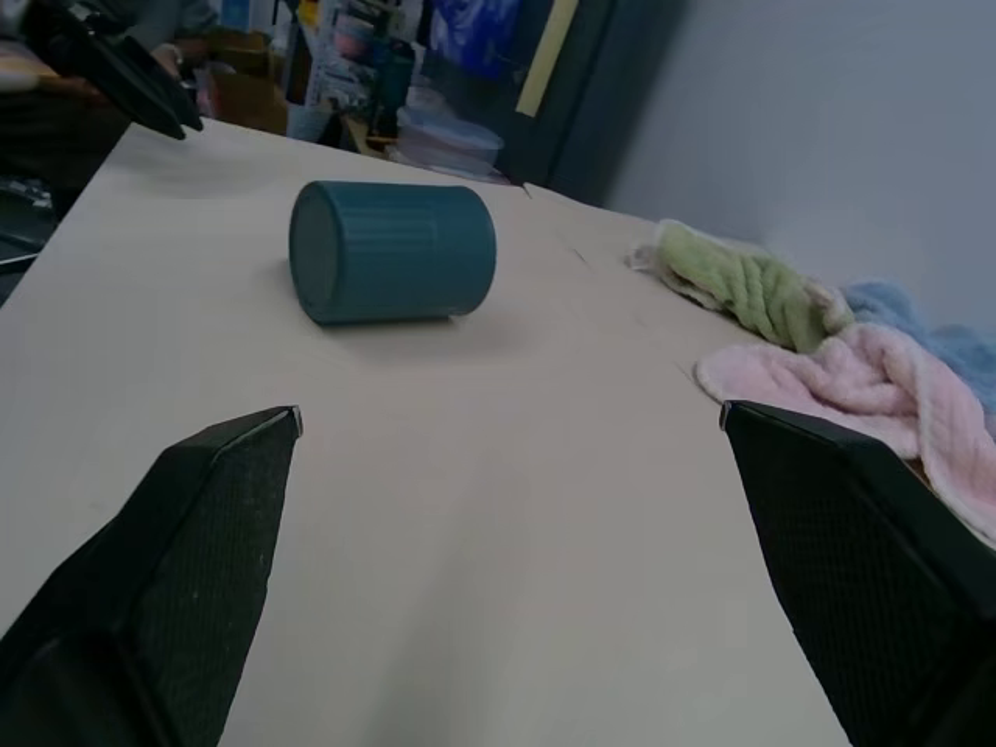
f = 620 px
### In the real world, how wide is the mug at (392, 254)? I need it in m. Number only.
0.075

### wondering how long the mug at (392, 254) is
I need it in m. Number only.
0.119

